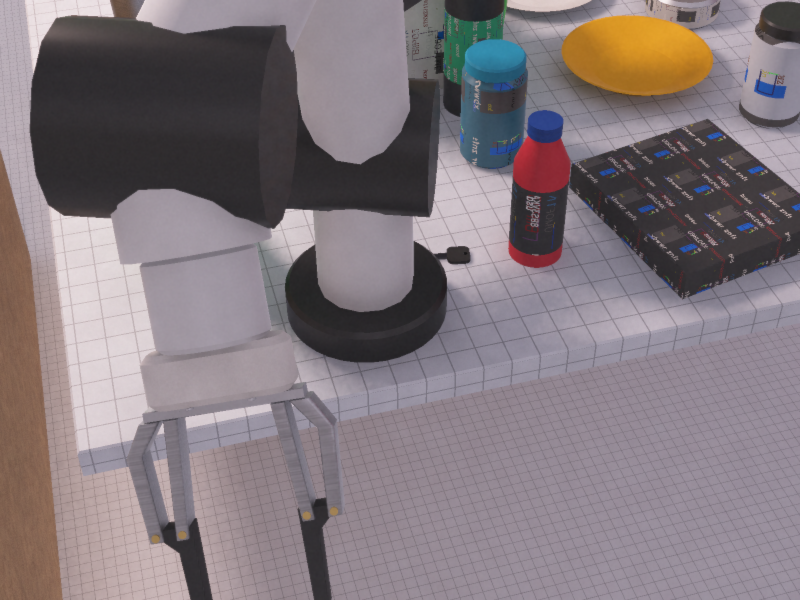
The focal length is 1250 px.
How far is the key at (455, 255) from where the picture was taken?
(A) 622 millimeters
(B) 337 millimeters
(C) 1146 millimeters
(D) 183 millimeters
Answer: C
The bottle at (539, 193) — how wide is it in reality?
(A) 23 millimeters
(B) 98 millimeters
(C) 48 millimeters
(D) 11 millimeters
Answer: C
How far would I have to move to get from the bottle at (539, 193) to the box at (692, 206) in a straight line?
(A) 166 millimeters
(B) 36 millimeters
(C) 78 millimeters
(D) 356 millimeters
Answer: A
